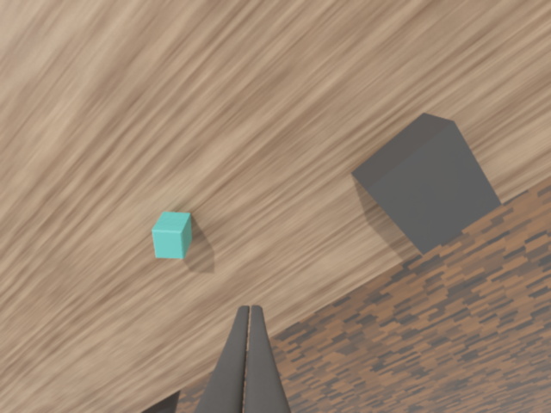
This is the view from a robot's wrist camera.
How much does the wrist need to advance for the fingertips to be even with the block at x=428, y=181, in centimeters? approx. 6.6 centimeters
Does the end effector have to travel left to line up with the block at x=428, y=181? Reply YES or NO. NO
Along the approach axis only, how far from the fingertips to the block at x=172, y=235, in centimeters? approx. 6.6 centimeters
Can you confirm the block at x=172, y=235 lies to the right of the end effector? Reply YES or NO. NO
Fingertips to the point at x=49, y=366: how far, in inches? approx. 12.8 inches
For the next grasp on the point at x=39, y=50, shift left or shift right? left
